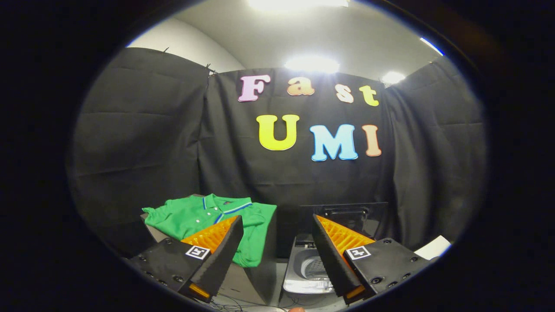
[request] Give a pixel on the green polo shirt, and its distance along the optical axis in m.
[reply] x=204, y=217, 0.32m
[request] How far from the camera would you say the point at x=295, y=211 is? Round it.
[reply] 0.98m.
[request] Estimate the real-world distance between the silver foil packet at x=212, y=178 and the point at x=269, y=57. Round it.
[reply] I can't see the silver foil packet here.
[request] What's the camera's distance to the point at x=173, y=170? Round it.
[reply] 0.75m.
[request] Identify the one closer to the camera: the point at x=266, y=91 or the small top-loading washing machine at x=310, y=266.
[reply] The small top-loading washing machine at x=310, y=266.
